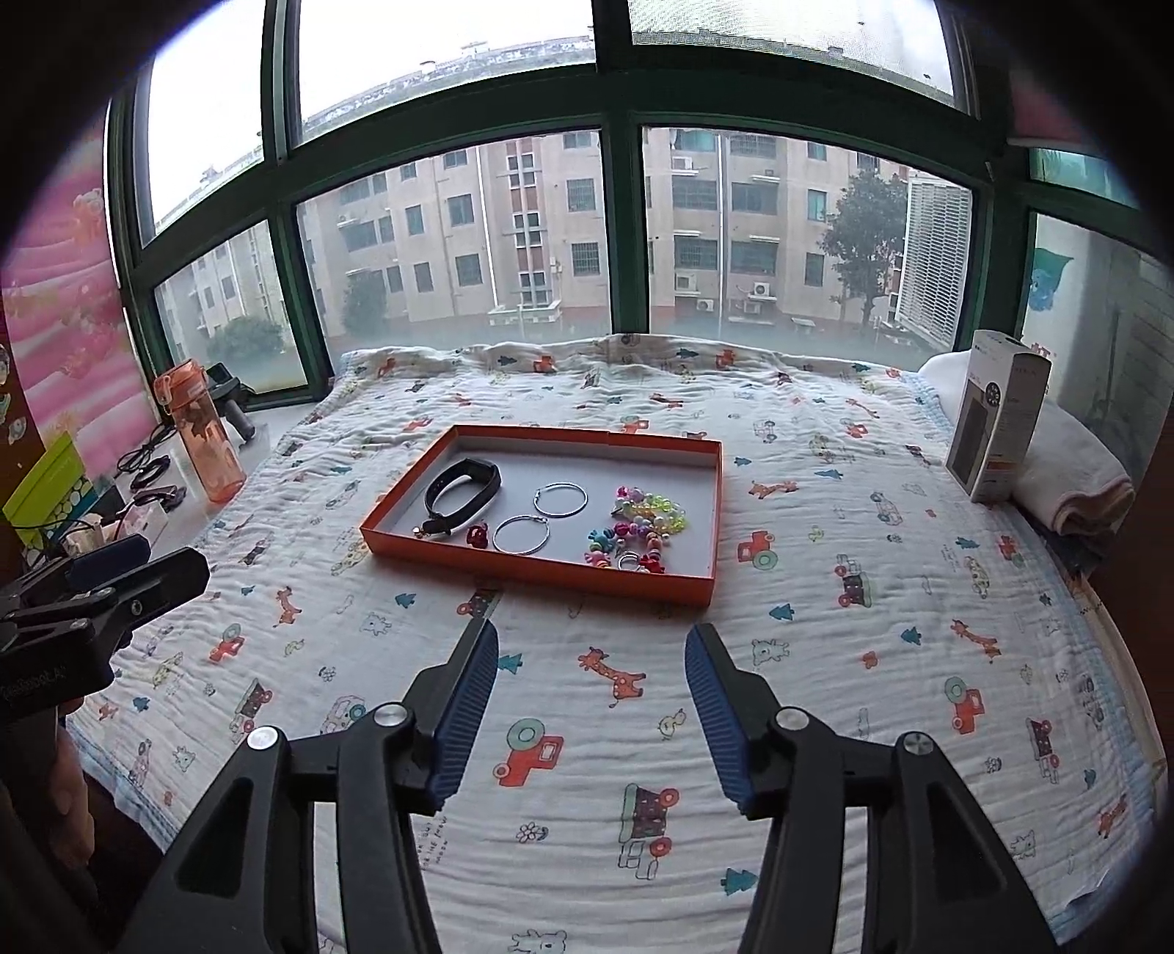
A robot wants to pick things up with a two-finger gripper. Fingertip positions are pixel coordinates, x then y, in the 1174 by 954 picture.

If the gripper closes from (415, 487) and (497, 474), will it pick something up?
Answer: No

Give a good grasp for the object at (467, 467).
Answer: [[421, 504], [473, 522]]

